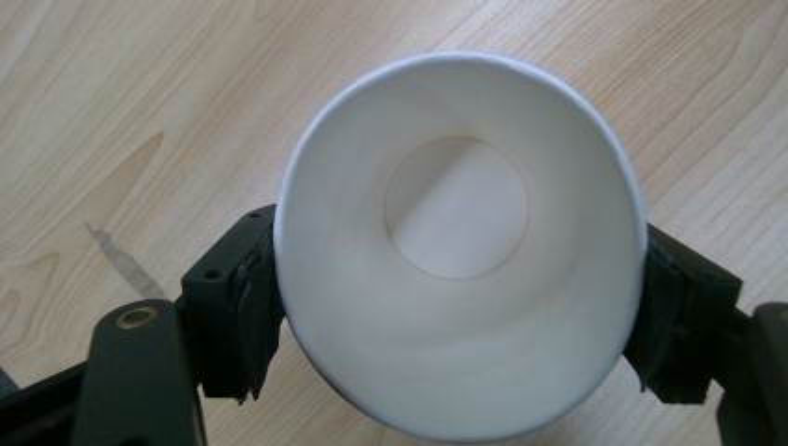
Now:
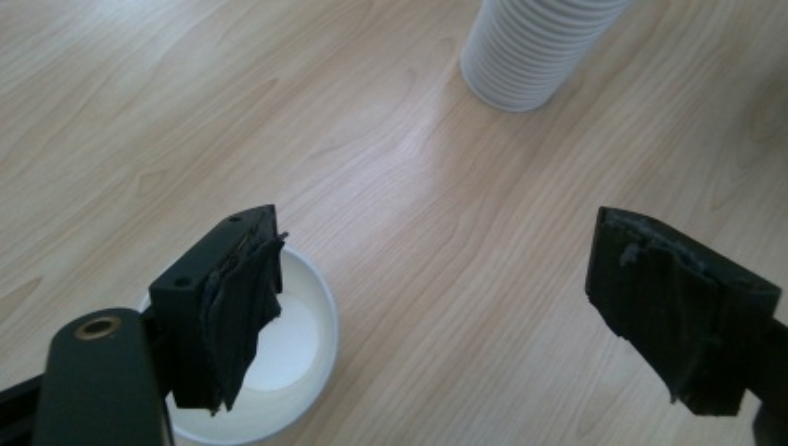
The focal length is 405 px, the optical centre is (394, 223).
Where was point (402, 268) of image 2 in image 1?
[639, 116]
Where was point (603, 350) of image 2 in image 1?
out of view
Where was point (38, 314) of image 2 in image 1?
[167, 178]
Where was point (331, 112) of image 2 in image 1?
out of view
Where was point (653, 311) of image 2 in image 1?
on the gripper
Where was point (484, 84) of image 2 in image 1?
out of view
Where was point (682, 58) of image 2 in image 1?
out of view
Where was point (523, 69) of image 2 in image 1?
out of view
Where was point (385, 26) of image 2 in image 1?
out of view
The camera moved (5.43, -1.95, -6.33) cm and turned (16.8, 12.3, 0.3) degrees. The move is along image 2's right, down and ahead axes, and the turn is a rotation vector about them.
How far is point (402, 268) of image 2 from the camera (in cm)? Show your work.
Match in image 1: (639, 116)
Lens distortion: small
With the camera's turn undone = (639, 116) rotated by (-16.8, -12.3, -0.3) degrees = (527, 241)
Shift in x = 527 - 402 = 125 px
Pixels from centre = 527 - 394 = 133 px
Depth = (focal length * move right - pixels from centre * move ahead) / shift = (405 * 5.43 - 133 * (-6.33)) / 125 = (2199.15 - (-841.89)) / 125 = 3041.04 / 125 = 24.3 cm
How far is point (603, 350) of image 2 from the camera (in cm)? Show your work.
Match in image 1: out of view, so can't triangulate
Depth ≈ 24.2 cm
